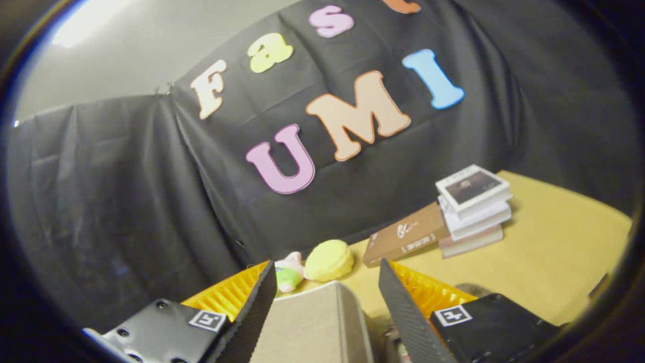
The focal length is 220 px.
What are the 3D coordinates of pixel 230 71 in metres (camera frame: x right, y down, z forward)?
(-0.511, -0.688, 0.974)

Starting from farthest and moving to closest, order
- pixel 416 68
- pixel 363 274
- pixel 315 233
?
pixel 315 233 → pixel 416 68 → pixel 363 274

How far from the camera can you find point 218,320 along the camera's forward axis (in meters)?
0.062

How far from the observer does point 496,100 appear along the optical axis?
27.39 inches

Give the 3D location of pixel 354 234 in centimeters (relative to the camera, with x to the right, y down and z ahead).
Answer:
(14.8, 28.2, 97.8)

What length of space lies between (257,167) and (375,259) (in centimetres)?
73.3

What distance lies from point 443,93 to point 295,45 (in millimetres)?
752

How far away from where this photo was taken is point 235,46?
3.083ft

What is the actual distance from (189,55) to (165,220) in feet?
4.048

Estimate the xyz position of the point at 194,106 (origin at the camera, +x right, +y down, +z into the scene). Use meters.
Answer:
(-0.774, -0.513, 1.067)

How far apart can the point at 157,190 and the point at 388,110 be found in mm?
1221

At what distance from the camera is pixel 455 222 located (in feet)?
1.549

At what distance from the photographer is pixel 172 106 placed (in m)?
1.088

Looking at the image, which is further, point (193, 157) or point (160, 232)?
point (193, 157)

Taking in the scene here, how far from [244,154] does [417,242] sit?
89.8 centimetres

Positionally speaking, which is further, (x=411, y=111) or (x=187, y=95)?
(x=187, y=95)

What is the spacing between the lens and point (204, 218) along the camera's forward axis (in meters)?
1.027

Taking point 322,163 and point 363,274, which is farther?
point 322,163

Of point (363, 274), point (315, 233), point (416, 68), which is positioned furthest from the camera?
point (315, 233)

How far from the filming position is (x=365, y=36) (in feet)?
2.607

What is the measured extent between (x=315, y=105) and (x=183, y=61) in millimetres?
1121

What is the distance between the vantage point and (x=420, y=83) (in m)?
0.793

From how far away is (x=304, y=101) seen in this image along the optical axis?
919 millimetres
